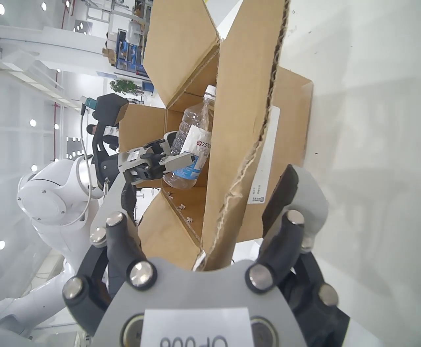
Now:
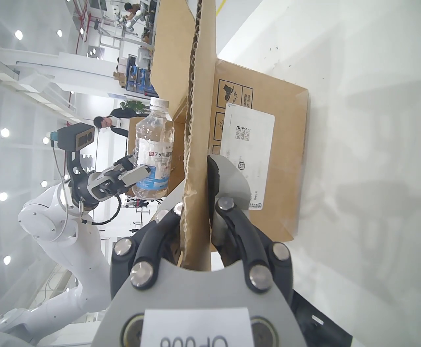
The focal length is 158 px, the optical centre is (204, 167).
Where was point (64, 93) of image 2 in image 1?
[50, 72]
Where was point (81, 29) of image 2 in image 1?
[67, 1]
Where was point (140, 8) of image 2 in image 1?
out of view
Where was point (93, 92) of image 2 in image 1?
[81, 70]
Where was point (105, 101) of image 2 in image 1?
[94, 80]
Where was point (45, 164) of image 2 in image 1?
[34, 147]
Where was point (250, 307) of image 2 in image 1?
on the gripper
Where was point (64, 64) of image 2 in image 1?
[50, 40]
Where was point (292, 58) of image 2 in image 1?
[314, 23]
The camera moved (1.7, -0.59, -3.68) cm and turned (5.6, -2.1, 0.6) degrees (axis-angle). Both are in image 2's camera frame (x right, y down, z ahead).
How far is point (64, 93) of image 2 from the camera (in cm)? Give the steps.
Same point in image 1: (50, 72)
Lens distortion: too large to triangulate
Depth by eye ≈ 511.7 cm
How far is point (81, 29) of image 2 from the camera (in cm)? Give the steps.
Same point in image 1: (67, 1)
Lens distortion: too large to triangulate
Depth by eye ≈ 499.9 cm
